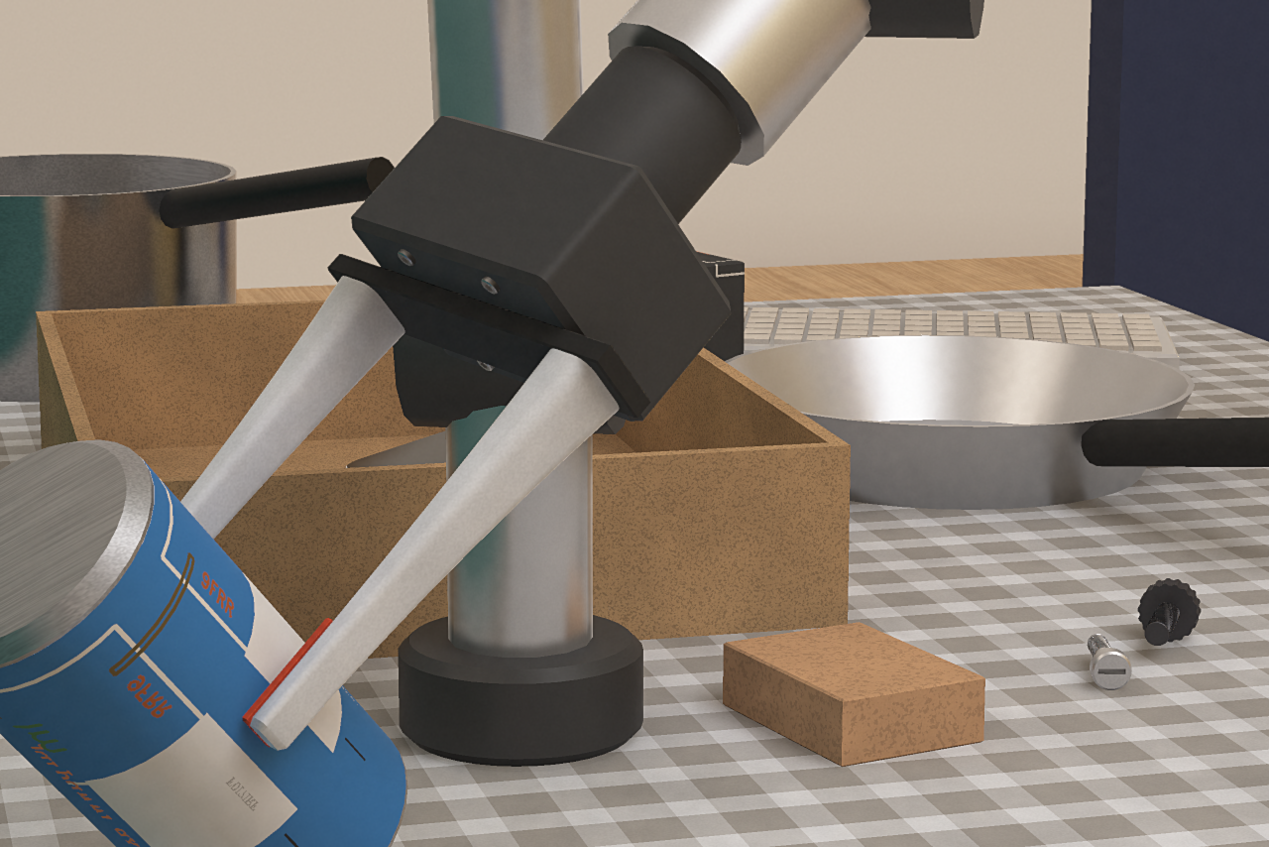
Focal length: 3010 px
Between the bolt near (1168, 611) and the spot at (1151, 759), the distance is 14 centimeters.
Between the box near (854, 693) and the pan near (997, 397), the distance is 58 centimeters.
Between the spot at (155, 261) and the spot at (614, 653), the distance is 69 centimeters.
